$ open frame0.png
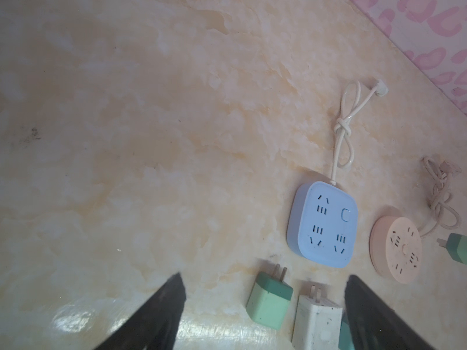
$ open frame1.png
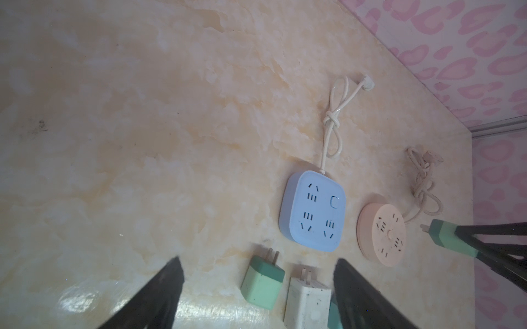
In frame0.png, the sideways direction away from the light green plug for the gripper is left.
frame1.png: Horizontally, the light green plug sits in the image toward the right.
